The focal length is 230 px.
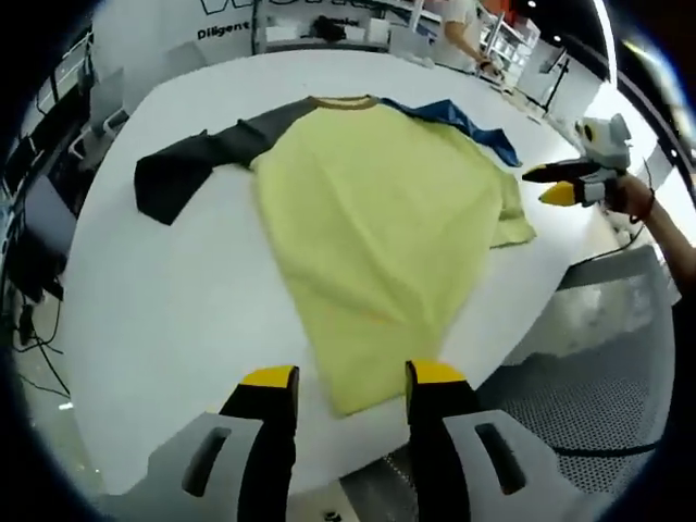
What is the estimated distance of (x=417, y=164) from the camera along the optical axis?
0.27m

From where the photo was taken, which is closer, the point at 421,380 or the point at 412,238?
the point at 421,380

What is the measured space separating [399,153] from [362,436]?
0.31 meters

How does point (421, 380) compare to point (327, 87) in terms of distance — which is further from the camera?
point (327, 87)

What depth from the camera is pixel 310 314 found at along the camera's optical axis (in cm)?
16.0

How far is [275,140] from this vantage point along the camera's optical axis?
0.830ft

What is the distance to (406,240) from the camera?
204 mm

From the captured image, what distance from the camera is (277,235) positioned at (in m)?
0.19

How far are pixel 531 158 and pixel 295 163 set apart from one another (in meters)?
0.58

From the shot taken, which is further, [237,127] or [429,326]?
[237,127]

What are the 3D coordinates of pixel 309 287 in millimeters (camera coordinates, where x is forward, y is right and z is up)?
(170, -33, -20)

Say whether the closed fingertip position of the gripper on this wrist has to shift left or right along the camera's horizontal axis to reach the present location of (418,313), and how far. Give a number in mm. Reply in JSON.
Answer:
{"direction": "right", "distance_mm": 53}

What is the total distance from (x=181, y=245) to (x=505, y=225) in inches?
14.17

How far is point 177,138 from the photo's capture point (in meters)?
0.25

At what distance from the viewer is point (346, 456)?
11.4 centimetres

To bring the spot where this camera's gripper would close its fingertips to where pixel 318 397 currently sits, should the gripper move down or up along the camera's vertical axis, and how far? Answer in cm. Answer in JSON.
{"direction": "down", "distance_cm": 4.0}

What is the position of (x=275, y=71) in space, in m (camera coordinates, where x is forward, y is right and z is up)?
(0.454, -0.216, 0.528)

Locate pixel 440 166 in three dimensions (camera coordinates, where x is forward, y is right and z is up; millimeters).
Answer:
(280, 119, 128)

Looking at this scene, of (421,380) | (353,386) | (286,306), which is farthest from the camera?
(286,306)

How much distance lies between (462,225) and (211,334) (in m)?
0.26

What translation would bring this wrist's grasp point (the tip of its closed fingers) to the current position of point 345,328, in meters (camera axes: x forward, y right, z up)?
(0.034, -0.003, 0.002)

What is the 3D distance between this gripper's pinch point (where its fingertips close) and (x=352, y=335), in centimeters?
3.2

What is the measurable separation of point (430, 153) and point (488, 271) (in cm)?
18.7

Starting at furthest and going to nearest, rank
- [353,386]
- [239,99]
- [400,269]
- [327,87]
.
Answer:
[327,87] → [239,99] → [400,269] → [353,386]

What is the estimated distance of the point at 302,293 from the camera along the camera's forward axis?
16.7 cm

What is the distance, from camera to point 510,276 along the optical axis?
208 millimetres

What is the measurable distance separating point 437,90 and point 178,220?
74.3 cm
